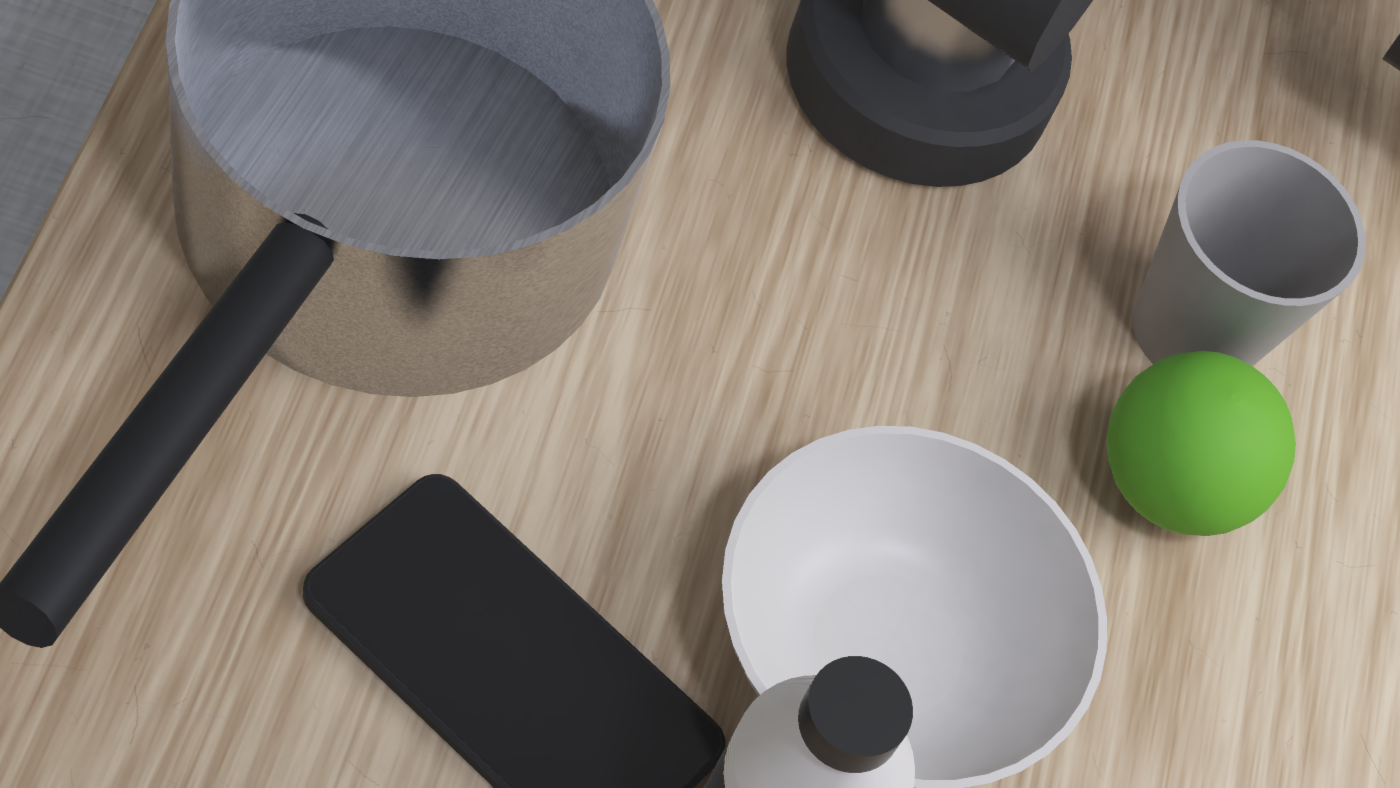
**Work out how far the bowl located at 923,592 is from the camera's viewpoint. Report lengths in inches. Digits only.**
33.2

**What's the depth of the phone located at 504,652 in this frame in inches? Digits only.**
31.3

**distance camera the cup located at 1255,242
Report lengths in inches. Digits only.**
35.9

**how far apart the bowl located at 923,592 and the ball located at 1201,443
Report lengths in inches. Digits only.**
4.3

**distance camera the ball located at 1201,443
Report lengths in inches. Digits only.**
32.6

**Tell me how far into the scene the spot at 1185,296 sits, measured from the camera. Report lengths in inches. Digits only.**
34.2

